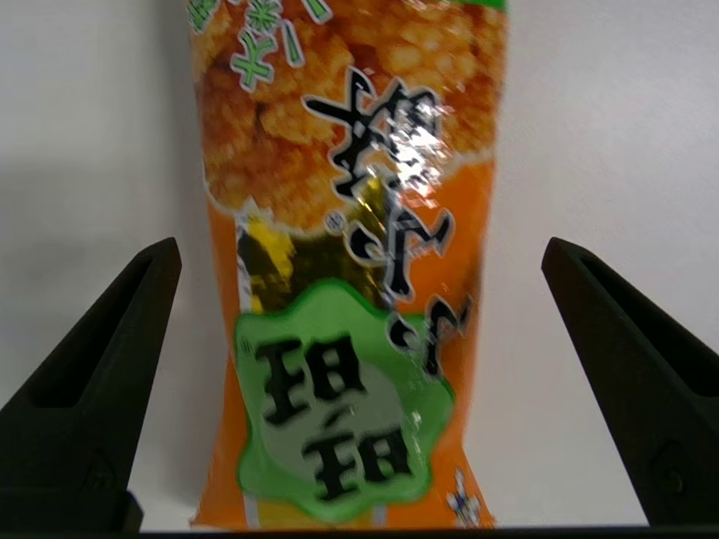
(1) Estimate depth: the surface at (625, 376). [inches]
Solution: approximately 3.6 inches
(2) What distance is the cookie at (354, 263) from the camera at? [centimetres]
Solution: approximately 12.5 centimetres
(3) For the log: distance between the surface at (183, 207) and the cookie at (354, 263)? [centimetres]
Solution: approximately 7.7 centimetres
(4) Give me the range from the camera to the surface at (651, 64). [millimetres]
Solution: approximately 160 millimetres
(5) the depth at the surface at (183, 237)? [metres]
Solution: approximately 0.169 metres
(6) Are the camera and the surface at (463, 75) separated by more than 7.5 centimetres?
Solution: yes
